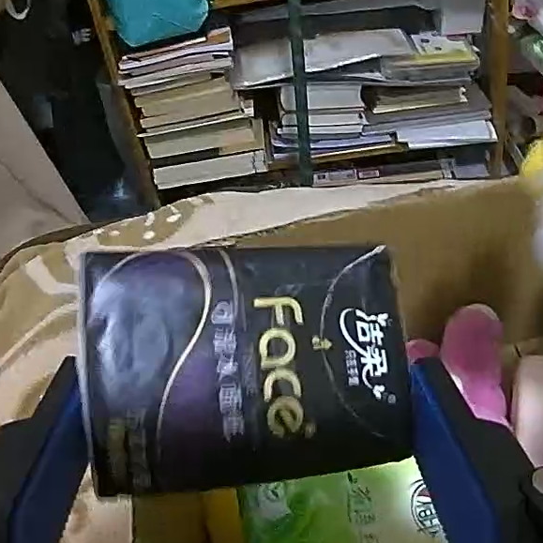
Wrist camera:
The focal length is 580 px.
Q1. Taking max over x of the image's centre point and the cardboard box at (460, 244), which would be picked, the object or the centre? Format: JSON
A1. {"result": "the object"}

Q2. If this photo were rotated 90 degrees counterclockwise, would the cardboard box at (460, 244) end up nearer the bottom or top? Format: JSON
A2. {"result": "top"}

